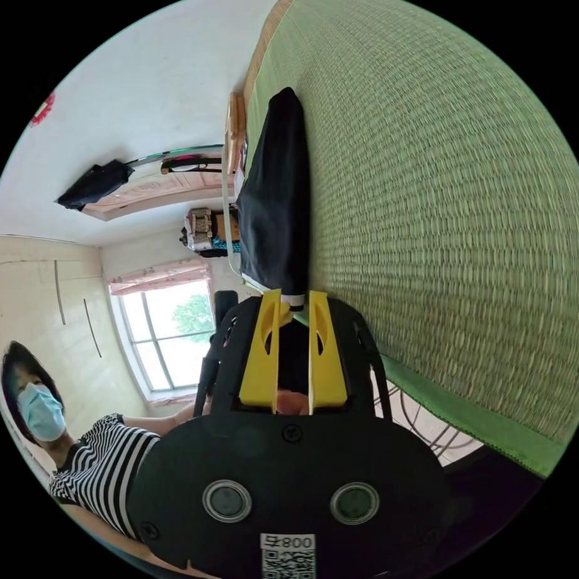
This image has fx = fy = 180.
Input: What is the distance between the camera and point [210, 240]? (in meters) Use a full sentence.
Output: Point [210, 240] appears at a camera distance of 2.467 m.
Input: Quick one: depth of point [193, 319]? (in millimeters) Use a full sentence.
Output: Seen from the camera, point [193, 319] lies at a depth of 3446 mm.
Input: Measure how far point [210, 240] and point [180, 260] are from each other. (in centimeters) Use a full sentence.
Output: The estimated distance from point [180, 260] to point [210, 240] is 107.5 cm.
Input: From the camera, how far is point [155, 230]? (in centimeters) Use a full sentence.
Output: The camera sees point [155, 230] at a depth of 267.8 cm.
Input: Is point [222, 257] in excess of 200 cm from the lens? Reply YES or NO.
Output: YES
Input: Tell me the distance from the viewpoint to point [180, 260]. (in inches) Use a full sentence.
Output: The camera is separated from point [180, 260] by 118.9 in.
